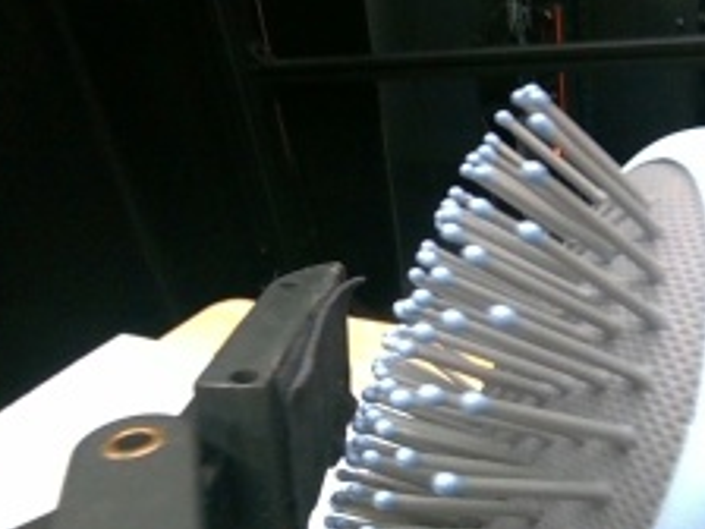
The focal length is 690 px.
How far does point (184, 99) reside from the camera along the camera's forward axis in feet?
4.64

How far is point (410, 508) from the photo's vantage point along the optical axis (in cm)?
8.0

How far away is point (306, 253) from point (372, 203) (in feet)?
0.73

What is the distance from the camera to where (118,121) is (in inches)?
52.44

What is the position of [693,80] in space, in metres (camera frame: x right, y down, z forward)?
(0.721, -0.393, 1.368)

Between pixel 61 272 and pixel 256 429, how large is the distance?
1299mm

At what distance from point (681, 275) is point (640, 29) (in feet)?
5.23

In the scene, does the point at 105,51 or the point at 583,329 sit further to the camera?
the point at 105,51

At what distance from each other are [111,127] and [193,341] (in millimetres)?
893

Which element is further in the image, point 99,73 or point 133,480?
point 99,73

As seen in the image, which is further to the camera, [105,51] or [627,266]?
[105,51]

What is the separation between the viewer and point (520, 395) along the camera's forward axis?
0.269 feet

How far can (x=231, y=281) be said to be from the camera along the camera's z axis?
1561 millimetres

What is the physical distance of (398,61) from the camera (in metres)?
1.18

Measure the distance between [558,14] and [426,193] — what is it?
711 millimetres

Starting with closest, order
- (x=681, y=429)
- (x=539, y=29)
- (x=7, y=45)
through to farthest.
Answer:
(x=681, y=429), (x=7, y=45), (x=539, y=29)

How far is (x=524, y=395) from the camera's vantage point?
8.2 centimetres

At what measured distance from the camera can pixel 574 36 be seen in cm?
175.7

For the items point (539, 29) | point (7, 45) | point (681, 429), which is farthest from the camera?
point (539, 29)

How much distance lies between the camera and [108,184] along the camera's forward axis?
4.373 ft

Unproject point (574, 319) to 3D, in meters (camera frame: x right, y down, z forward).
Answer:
(0.027, 0.007, 0.080)

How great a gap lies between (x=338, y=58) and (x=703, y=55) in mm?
648

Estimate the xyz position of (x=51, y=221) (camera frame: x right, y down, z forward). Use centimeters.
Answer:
(-49.9, -7.0, 126.4)
